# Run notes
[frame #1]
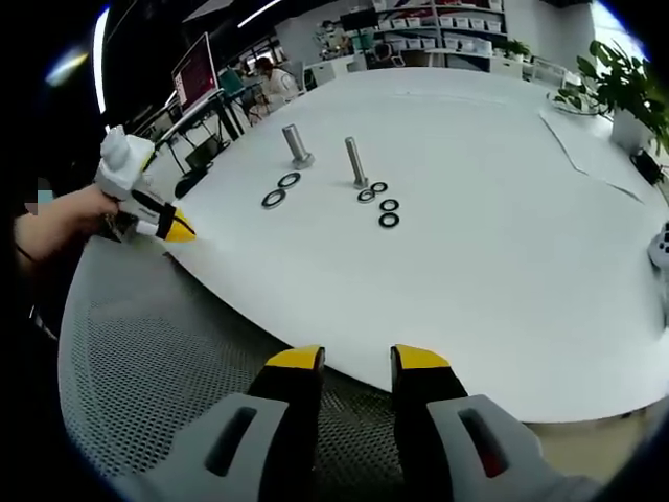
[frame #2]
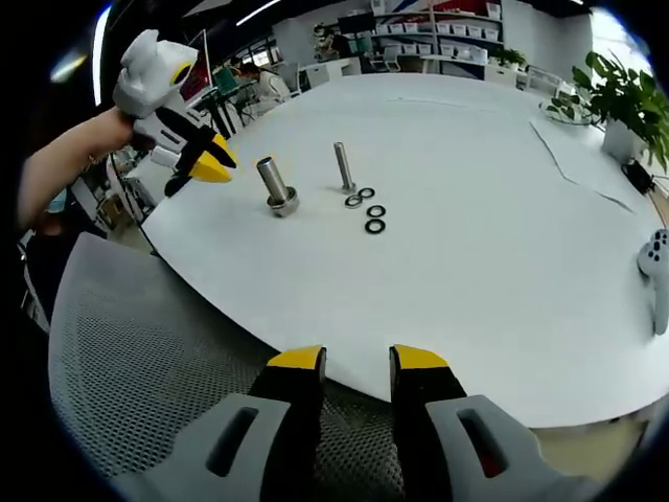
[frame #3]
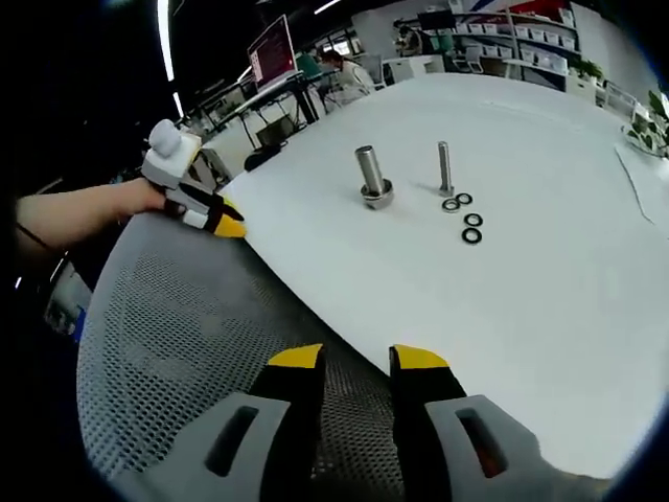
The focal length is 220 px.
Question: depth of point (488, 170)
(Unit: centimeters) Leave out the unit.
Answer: 22.4

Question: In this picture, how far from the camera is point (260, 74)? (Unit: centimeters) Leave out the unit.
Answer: 64.1

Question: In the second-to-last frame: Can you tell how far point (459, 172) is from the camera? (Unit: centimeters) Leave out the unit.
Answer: 23.6

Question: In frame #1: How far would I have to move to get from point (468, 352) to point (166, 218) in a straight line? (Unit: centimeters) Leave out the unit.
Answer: 37.1

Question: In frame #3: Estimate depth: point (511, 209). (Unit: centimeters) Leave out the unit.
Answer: 17.7

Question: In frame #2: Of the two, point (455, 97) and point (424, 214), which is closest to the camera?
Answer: point (424, 214)

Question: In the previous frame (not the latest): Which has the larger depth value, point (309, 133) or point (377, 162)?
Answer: point (309, 133)

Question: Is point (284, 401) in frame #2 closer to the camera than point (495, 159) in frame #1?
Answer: yes

